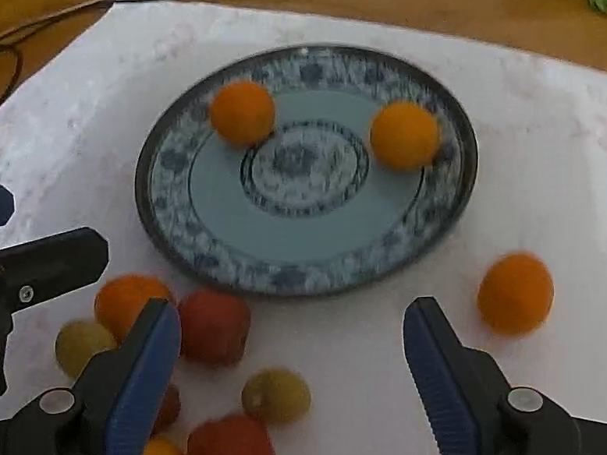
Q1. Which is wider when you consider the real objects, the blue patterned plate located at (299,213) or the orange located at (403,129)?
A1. blue patterned plate

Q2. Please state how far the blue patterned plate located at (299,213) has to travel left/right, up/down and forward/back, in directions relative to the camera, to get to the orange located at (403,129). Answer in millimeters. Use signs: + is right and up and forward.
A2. 49, 40, -10

